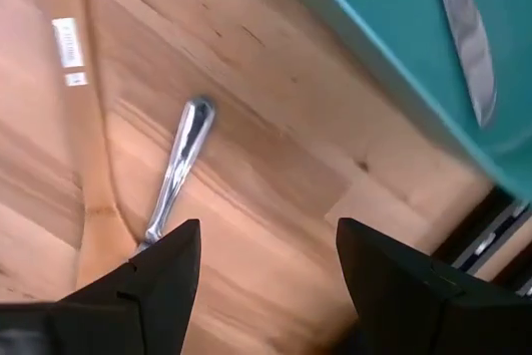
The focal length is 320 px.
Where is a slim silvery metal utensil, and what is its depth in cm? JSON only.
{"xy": [463, 17], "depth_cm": 20.8}
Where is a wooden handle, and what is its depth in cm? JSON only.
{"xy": [109, 245], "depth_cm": 24.8}
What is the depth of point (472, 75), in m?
0.216
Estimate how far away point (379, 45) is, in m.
0.150
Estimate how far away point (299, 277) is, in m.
0.271
